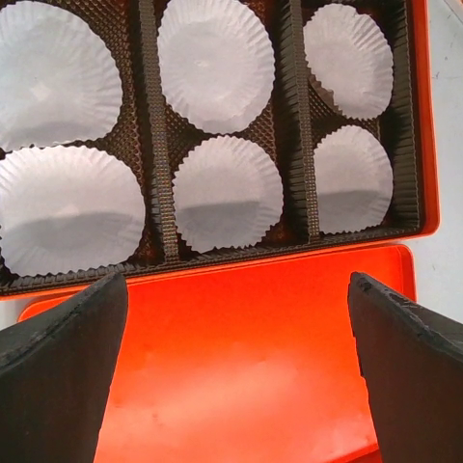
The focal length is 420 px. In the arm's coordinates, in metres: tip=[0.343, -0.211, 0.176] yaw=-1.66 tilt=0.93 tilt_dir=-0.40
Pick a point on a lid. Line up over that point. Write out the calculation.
Lid: at (246, 367)
Going straight down, the gripper lands at: (168, 259)
Error right in the picture: about 0.072 m
Error up in the picture: about -0.092 m
Picture right, in the arm's axes = (cos(yaw), sin(yaw)) = (cos(-1.66), sin(-1.66)) = (-0.089, -0.996)
Picture up, in the arm's axes = (-sin(yaw), cos(yaw)) = (0.996, -0.089)
Move = error right * picture right + error up * picture up = 0.072 * (-0.089, -0.996) + (-0.092) * (0.996, -0.089) = (-0.098, -0.064) m
Goal = tip + move = (0.343, -0.211) + (-0.098, -0.064) = (0.245, -0.275) m
Length of the move = sqrt((-0.098)^2 + (-0.064)^2) = 0.117 m
Lined up before moving (within 0.02 m)? 0.117 >= 0.02, so no
